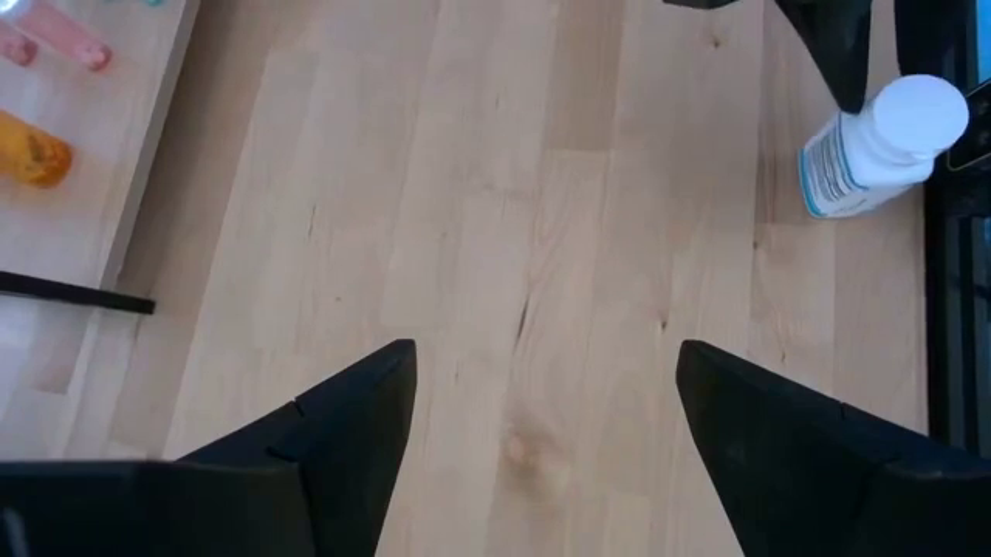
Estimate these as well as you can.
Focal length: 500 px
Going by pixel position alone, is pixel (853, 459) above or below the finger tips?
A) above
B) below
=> B) below
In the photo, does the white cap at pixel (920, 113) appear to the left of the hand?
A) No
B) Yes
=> A) No
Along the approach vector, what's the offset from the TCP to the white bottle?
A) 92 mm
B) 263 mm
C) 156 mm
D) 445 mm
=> C) 156 mm
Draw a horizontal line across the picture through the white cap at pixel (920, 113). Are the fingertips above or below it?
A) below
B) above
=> A) below
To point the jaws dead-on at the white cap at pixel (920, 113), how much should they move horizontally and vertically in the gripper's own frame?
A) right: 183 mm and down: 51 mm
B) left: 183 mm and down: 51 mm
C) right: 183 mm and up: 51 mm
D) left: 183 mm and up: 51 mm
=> C) right: 183 mm and up: 51 mm
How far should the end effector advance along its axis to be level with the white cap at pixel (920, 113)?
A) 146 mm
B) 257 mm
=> A) 146 mm
